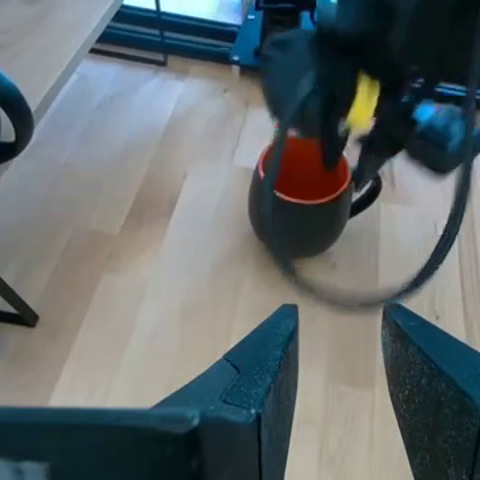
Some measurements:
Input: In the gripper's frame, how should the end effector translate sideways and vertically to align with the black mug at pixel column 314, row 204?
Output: Right by 0.002 m; down by 0.038 m
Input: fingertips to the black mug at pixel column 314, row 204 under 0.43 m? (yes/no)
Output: Yes
